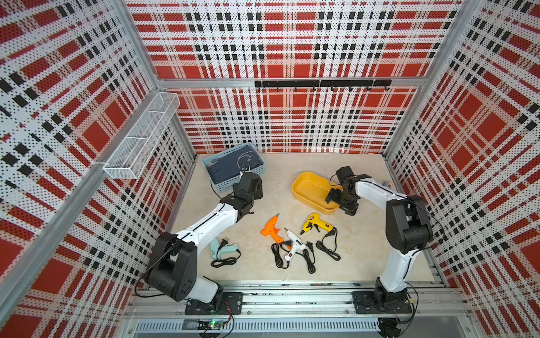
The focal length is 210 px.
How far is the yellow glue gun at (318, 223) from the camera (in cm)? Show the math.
Edges: (317, 213), (318, 233)
Actual size ≈ 9.2 cm
Size in the image = √((318 − 317)² + (233 − 213)²) = 20 px
Distance = focal length × actual size / size in the image = 210 × 9.2 / 20 = 96.6 cm
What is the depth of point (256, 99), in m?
1.005
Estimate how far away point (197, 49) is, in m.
0.823
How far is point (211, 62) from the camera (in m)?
0.862
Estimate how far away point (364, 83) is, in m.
0.914
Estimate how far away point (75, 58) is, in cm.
56.8
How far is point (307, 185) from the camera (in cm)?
108.6
